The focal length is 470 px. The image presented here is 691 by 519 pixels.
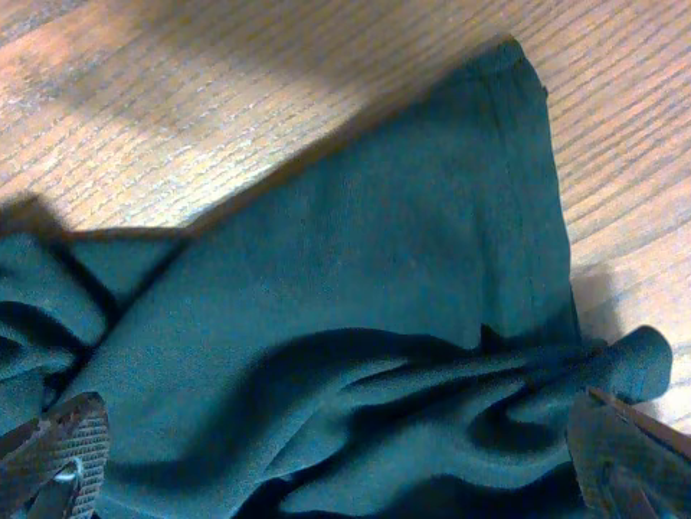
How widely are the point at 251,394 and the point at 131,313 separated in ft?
0.178

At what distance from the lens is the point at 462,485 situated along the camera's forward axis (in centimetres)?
19.2

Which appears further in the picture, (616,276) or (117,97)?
(616,276)

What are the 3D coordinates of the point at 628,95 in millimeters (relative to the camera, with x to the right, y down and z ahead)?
(106, -62, 177)

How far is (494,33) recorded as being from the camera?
167mm

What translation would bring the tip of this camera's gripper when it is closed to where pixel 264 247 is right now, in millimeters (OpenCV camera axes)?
(-27, -39, 76)

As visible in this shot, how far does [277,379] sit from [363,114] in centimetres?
10.6

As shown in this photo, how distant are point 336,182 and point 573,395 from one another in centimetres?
12.1

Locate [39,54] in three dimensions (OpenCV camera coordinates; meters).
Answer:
(-0.105, -0.071, 0.156)

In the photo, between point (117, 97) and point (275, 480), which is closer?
point (117, 97)

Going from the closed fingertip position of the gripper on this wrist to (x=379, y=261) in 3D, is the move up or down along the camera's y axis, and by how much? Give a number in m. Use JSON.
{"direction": "up", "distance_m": 0.034}

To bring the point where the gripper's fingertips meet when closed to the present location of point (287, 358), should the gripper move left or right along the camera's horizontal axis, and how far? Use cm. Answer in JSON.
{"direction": "left", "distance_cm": 2.0}

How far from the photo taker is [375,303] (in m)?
0.182

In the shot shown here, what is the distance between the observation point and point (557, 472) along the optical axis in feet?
0.640

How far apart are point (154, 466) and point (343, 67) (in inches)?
6.49

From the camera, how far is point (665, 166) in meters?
0.186

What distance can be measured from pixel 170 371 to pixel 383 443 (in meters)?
0.086

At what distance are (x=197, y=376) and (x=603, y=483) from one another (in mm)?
139

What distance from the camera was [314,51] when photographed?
163 mm

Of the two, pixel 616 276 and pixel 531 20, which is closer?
pixel 531 20

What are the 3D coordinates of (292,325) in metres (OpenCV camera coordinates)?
(-0.020, 0.025, 0.180)

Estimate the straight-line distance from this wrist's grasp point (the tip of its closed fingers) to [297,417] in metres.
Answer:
0.086

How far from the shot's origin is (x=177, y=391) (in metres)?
0.176

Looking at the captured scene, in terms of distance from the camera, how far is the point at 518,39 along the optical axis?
16.8cm

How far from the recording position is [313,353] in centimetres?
18.4
